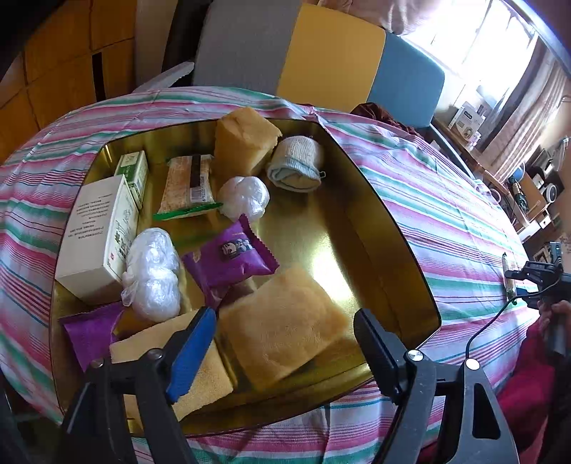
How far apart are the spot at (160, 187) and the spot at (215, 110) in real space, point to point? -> Approximately 21.6 centimeters
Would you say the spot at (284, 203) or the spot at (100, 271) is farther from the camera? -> The spot at (284, 203)
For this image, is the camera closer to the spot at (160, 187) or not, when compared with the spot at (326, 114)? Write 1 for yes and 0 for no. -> 1
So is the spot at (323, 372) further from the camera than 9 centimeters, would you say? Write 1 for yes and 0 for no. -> 1
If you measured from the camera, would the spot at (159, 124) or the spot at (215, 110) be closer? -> The spot at (159, 124)
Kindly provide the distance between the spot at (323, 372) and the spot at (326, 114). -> Approximately 54.1 centimeters
